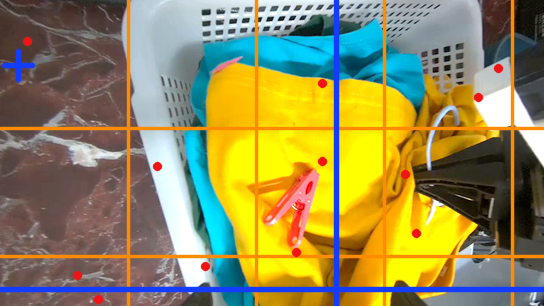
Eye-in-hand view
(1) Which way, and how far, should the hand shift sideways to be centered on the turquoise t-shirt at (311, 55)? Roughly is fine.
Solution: 1cm right or so.
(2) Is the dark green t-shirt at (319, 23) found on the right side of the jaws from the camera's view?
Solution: Yes.
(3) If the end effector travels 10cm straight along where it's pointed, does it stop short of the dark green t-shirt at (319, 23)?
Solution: Yes.
